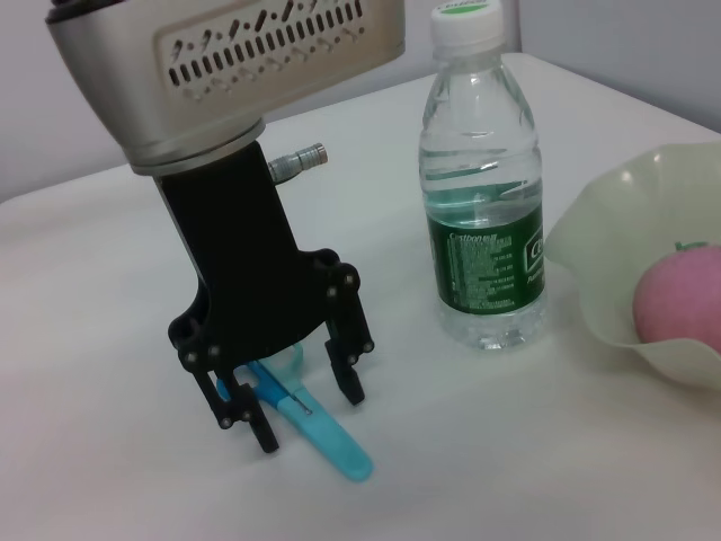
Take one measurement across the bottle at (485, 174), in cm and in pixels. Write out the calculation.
True span ≈ 5.8 cm
Edge pixels: (419, 178), (541, 172)
Span in the image = √((541 - 419)² + (178 - 172)²) = 122 px
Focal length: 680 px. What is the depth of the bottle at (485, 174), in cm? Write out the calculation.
Depth = focal length · true span / span in the image = 680 · 5.8 / 122 = 32.3 cm
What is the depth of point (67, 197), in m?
0.67
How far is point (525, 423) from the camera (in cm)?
33.0
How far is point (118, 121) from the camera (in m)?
0.21
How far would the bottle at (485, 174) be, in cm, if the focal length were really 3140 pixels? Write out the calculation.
Depth = focal length · true span / span in the image = 3140 · 5.8 / 122 = 149.3 cm
